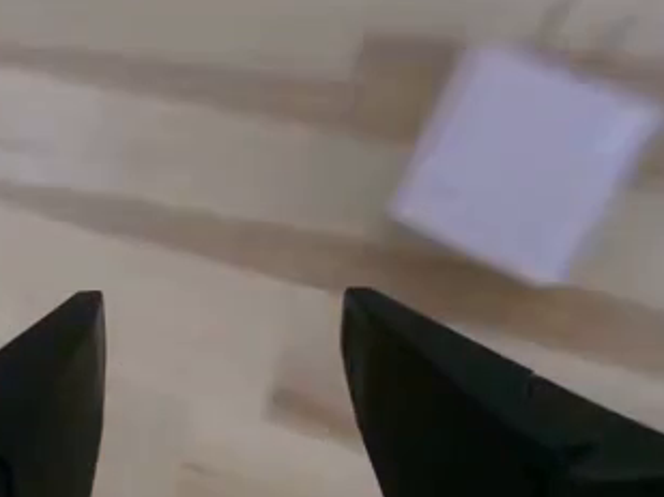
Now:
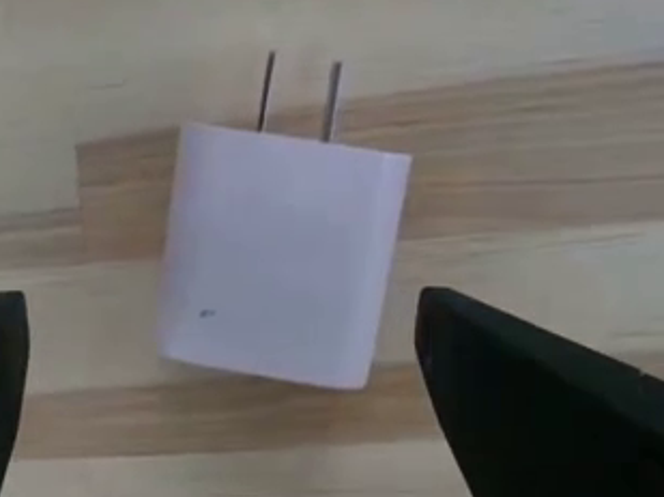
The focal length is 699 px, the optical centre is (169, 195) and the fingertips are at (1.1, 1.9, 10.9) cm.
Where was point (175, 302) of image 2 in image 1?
[414, 181]
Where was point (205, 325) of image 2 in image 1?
[435, 205]
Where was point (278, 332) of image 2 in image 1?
[497, 224]
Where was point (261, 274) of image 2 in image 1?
[500, 176]
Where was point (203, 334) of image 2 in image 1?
[431, 210]
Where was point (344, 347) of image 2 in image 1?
[549, 251]
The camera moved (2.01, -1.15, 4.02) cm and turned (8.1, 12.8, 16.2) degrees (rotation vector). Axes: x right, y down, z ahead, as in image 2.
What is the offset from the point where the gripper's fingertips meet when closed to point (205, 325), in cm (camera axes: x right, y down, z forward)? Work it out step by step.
Same point in image 1: (435, 205)
Lens distortion: small
Without the rotation = (435, 205) rotated by (-8.1, -12.8, -16.2) degrees = (277, 250)
Shift in y = 250 − 325 = -75 px
Pixels from centre = 250 − 195 = 55 px
Depth = (focal length × move down − pixels from centre × move ahead) / shift = (699 × (-1.15) − 55 × 4.02) / (-75) = (-803.85 − 221.1) / (-75) = -1024.95 / (-75) = 13.7 cm
Right of the camera = (x − centre x) × depth / focal length = (205 − 169) × 13.7 / 699 = 0.7 cm
Down from the camera = (y − centre y) × depth / focal length = (325 − 195) × 13.7 / 699 = 2.5 cm
From the fingertips = (right, down, depth) − fingertips = (0.7, 2.5, 13.7) − (1.1, 1.9, 10.9) = (-0.4, 0.6, 2.8) cm
Would closing now pinch that exact spot? no
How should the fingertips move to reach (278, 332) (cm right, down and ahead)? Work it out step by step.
Same point in image 1: (497, 224)
Lens distortion: small
Without the rotation = (497, 224) rotated by (-8.1, -12.8, -16.2) degrees = (334, 251)
Shift in y = 251 − 332 = -81 px
Pixels from centre = 251 − 195 = 56 px
Depth = (focal length × move down − pixels from centre × move ahead) / shift = (699 × (-1.15) − 56 × 4.02) / (-81) = (-803.85 − 225.12) / (-81) = -1028.97 / (-81) = 12.7 cm
Right of the camera = (x − centre x) × depth / focal length = (278 − 169) × 12.7 / 699 = 2.0 cm
Down from the camera = (y − centre y) × depth / focal length = (332 − 195) × 12.7 / 699 = 2.5 cm
From the fingertips = (right, down, depth) − fingertips = (2.0, 2.5, 12.7) − (1.1, 1.9, 10.9) = (0.9, 0.6, 1.8) cm
Would closing now pinch that exact spot? maybe
